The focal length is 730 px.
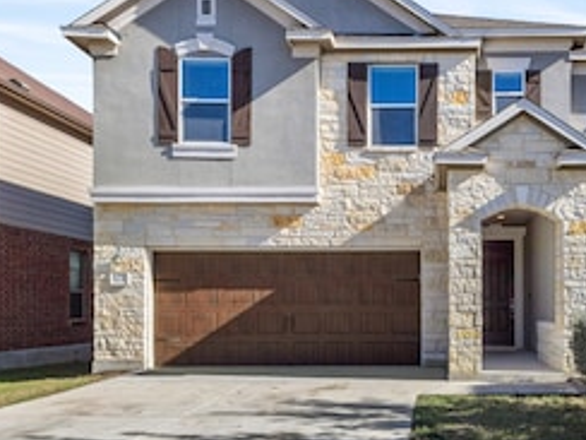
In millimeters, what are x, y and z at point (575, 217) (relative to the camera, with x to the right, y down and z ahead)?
(4997, -74, 12323)

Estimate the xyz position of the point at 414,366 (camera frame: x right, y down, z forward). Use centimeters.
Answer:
(254, 305, 1488)

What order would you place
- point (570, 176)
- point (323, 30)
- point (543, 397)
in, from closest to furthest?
point (543, 397) → point (570, 176) → point (323, 30)

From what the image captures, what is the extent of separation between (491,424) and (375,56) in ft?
30.1

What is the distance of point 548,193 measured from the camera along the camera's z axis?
490 inches

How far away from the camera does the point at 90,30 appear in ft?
51.4

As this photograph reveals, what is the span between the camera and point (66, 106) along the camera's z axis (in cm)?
2432

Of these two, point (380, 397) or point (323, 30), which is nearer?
point (380, 397)

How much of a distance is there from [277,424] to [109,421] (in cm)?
226

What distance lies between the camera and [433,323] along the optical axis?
1468 cm

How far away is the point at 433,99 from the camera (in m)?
15.1

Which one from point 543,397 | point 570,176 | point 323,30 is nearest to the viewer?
point 543,397

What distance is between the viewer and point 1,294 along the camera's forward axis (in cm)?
1856

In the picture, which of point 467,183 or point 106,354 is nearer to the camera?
point 467,183

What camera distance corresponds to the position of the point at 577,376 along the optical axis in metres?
11.9

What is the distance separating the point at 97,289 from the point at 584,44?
39.3 feet

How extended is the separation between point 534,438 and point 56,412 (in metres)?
6.86

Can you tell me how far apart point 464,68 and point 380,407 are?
315 inches

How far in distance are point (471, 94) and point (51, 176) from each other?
11505 millimetres

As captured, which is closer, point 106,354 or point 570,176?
point 570,176

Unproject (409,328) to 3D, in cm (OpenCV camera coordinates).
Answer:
(245, 225, 1500)

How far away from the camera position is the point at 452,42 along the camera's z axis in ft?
49.3

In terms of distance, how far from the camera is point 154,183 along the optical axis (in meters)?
15.7
